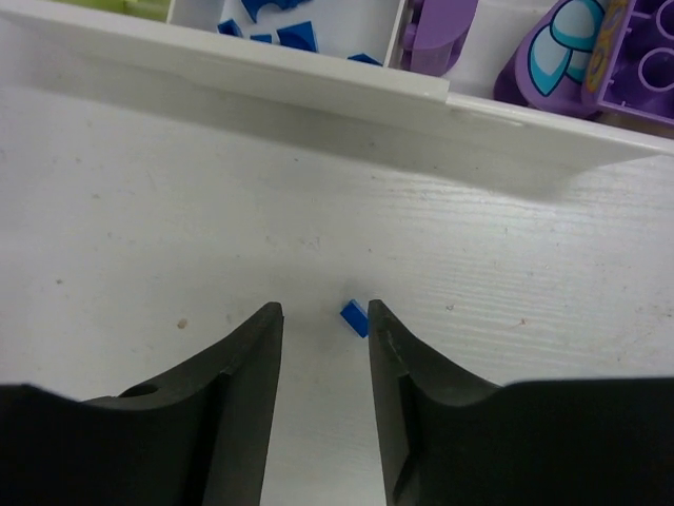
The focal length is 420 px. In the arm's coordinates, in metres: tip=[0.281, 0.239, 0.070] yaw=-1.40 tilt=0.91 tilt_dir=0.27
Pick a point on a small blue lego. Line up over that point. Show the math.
Small blue lego: at (352, 313)
Going straight down, the gripper lands at: (341, 300)
Offset right in the picture ≈ 0.005 m
Offset up in the picture ≈ -0.006 m
Picture right, in the arm's axes = (cos(yaw), sin(yaw)) = (cos(-1.40), sin(-1.40)) = (0.170, -0.985)
Picture up, in the arm's axes = (-sin(yaw), cos(yaw)) = (0.985, 0.170)
Move = offset right × picture right + offset up × picture up = 0.005 × (0.170, -0.985) + (-0.006) × (0.985, 0.170) = (-0.005, -0.006) m
New position = tip + move = (0.281, 0.239) + (-0.005, -0.006) = (0.276, 0.233) m
Distance to move = √((-0.005)² + (-0.006)²) = 0.008 m
Lined up to begin with (within 0.02 m)? 0.008 < 0.02, so yes
